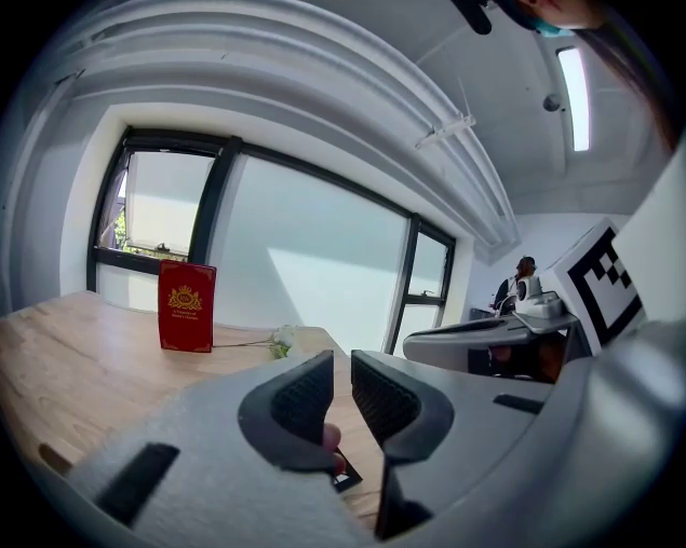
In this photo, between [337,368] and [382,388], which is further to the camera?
[337,368]

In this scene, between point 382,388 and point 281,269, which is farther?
point 281,269

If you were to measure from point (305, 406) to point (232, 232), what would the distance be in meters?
1.156

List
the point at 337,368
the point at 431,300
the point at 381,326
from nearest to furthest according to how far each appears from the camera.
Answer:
1. the point at 337,368
2. the point at 381,326
3. the point at 431,300

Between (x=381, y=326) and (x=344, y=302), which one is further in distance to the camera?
(x=381, y=326)

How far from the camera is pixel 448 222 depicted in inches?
60.40

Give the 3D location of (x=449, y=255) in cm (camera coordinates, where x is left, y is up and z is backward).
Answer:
(-144.5, 25.2, -196.0)

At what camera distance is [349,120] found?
0.798 meters

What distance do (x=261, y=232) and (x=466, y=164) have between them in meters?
1.566

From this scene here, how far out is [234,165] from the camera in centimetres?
84.4

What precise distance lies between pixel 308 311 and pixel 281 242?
55.9 cm

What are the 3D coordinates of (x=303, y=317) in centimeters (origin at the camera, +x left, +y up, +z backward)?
(30.9, -34.0, -121.9)

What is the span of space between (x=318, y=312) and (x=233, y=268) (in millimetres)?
699

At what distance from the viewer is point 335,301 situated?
4.365ft

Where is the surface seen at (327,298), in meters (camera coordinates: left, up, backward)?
(0.122, -0.196, -1.297)

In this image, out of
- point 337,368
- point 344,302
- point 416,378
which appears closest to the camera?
point 416,378

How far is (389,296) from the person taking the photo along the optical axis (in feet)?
5.233

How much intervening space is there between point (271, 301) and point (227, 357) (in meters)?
0.705

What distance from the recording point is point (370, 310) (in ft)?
4.927

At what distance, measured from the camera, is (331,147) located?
2.688 feet

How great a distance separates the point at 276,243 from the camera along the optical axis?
3.513 feet

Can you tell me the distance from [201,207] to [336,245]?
0.967 m

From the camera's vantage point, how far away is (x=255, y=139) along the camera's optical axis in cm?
78.8
